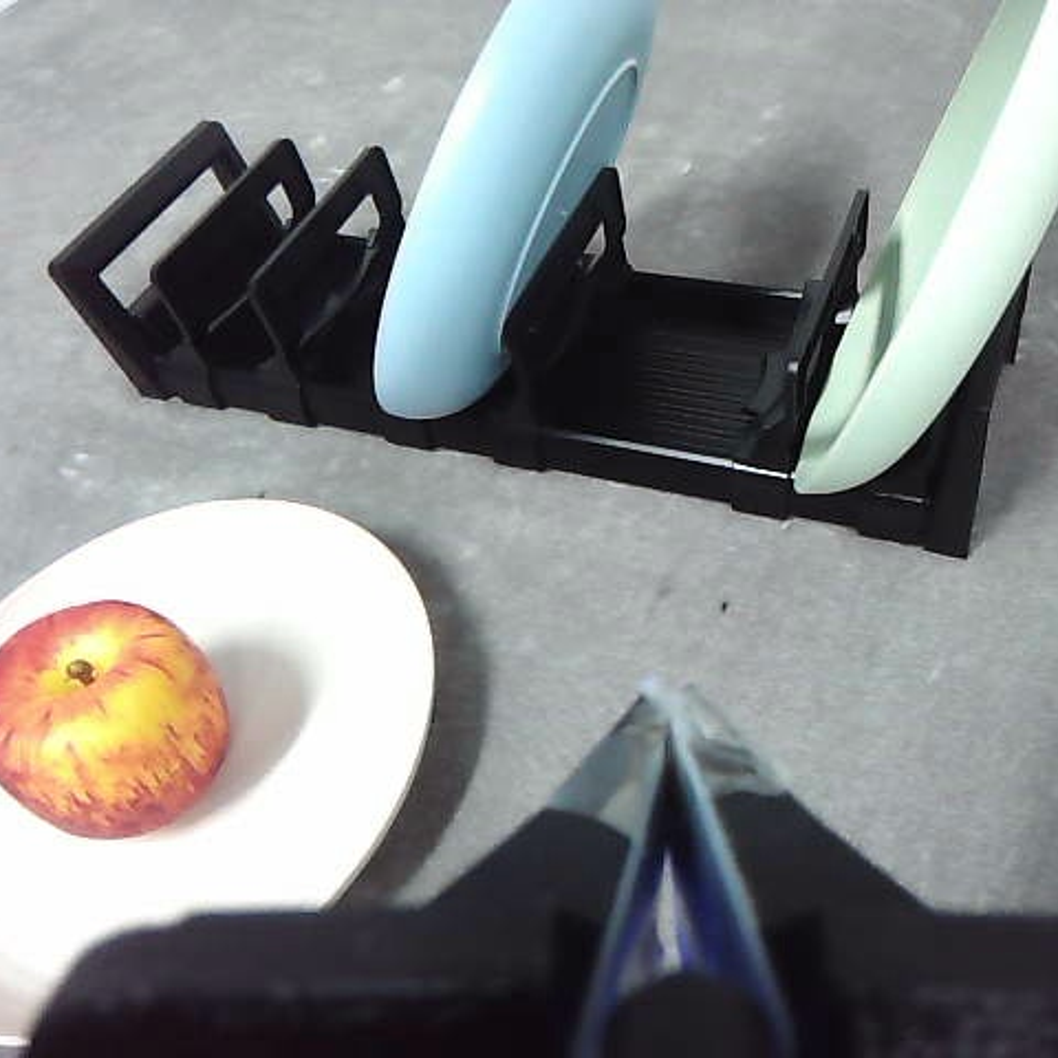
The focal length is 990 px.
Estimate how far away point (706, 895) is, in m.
0.095
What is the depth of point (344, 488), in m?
0.439
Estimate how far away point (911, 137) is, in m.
0.540
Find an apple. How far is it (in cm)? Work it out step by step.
Position in the image: (102, 726)
Endpoints: (17, 633), (190, 806)
Apparent span = √((190 - 17)² + (806 - 633)²) = 245 px
Actual span ≈ 7.8 cm
Depth = focal length × actual span / apparent span = 990 × 7.8 / 245 = 31.5 cm
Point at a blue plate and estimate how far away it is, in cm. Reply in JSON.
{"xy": [543, 115], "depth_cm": 29.9}
